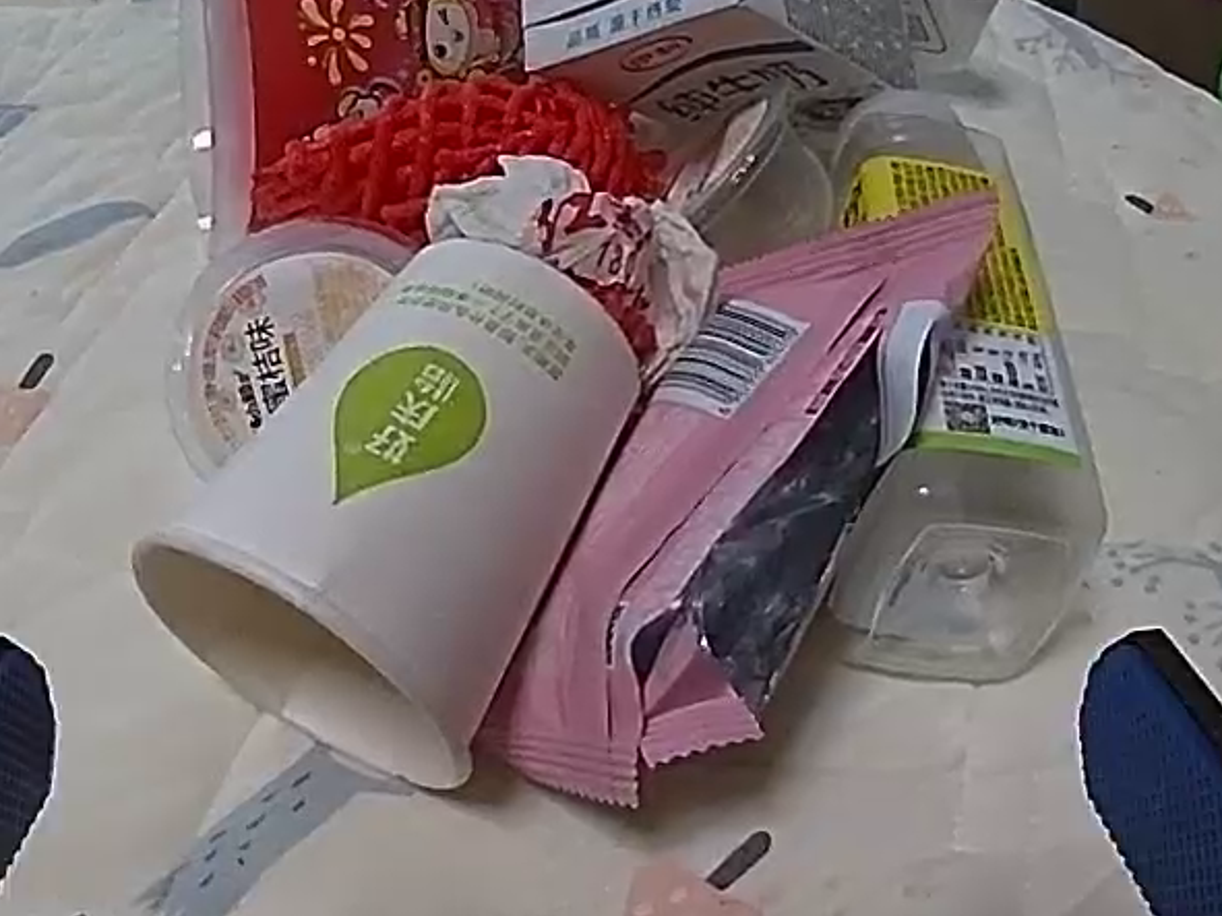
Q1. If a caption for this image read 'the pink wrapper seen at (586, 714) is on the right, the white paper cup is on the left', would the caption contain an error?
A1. no

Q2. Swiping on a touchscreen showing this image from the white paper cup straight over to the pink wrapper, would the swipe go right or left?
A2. right

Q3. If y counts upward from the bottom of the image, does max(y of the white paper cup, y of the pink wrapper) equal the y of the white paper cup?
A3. yes

